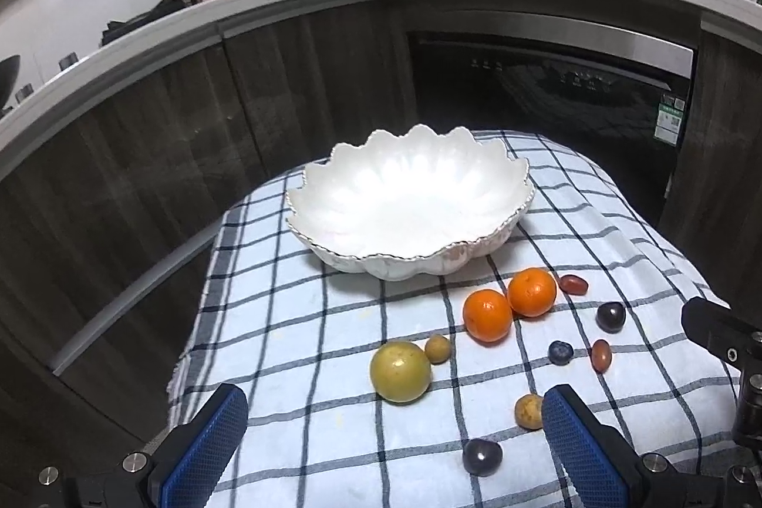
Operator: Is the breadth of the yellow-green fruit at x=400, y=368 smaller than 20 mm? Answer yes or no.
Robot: no
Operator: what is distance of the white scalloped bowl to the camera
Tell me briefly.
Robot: The range from the camera to the white scalloped bowl is 467 mm.
